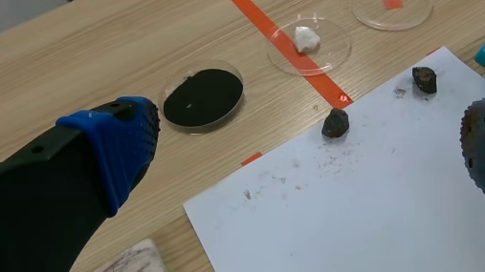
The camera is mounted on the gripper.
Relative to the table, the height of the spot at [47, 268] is 21.9 cm.
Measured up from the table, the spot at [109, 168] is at 21.6 cm.
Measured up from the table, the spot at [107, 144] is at 22.1 cm.
